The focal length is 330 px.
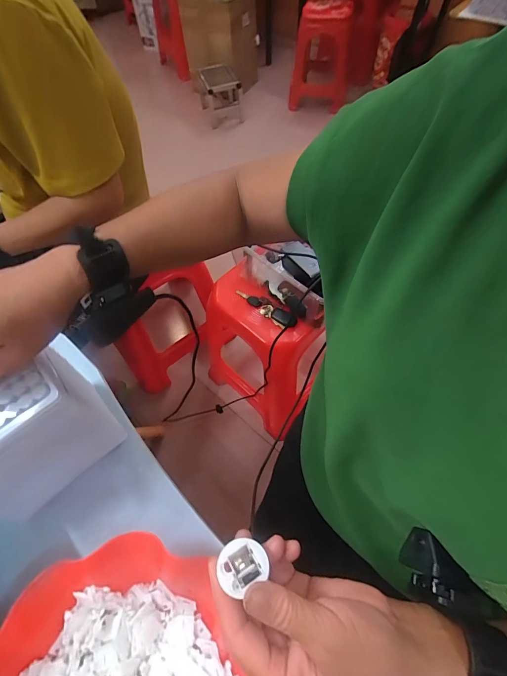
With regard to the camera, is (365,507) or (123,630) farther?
(365,507)

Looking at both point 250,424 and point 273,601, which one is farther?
point 250,424

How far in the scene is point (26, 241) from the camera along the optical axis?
56.0 cm

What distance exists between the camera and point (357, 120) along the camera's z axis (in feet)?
0.818

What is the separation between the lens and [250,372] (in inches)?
48.59

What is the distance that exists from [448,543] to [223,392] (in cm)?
93.6

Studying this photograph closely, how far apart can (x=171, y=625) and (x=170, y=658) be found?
0.022m

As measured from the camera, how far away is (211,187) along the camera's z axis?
322mm

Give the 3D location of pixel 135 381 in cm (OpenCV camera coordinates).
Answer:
(-39.5, 14.5, 112.4)

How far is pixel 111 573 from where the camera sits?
0.951 ft

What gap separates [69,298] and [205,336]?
2.844 feet

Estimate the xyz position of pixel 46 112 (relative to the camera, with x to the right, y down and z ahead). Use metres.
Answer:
(-0.270, -0.293, 0.435)

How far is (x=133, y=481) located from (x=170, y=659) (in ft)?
0.511

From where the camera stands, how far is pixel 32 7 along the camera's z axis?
38.3 cm

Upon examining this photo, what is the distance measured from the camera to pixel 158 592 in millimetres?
301

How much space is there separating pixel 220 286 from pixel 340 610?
2.378ft

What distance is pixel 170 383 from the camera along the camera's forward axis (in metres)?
1.153

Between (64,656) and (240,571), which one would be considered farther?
(64,656)

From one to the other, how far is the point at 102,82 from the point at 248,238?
1.168 ft

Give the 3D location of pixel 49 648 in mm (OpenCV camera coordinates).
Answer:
(-169, 258, 278)

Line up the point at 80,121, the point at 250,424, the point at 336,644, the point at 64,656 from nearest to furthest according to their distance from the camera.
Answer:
the point at 336,644 < the point at 64,656 < the point at 80,121 < the point at 250,424

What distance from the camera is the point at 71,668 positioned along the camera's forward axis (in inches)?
10.57

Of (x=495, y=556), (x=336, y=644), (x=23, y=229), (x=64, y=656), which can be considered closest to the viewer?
(x=336, y=644)
